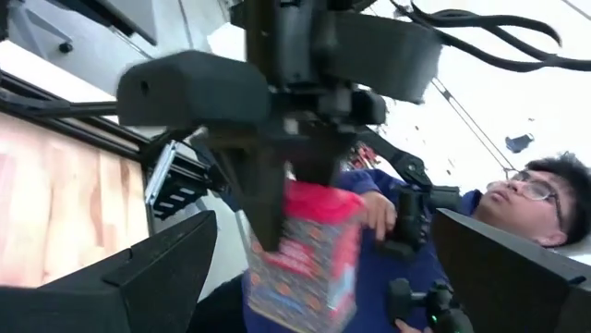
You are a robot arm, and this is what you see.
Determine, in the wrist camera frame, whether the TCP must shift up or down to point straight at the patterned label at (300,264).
Down
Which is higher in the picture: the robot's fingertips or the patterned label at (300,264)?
The robot's fingertips
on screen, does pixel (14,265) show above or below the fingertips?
Below
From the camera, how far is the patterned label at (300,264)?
Around 6.6 inches
